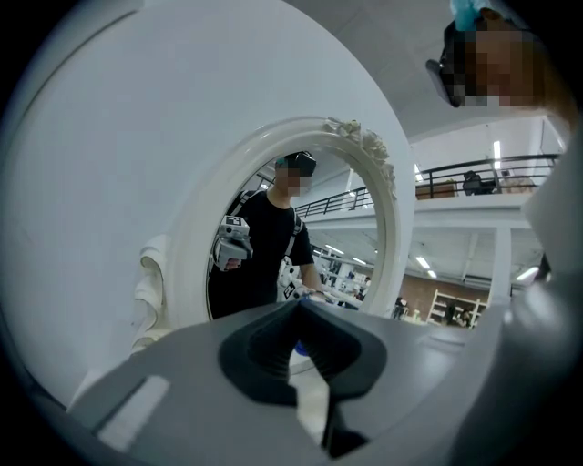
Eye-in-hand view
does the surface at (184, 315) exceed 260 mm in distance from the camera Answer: Nope.
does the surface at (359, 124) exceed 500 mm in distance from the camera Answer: Nope.
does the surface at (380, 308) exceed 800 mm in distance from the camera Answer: Nope.
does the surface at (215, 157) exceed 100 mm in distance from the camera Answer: Yep.
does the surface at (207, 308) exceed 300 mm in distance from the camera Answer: Nope.
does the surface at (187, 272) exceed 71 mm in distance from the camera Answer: Yep.
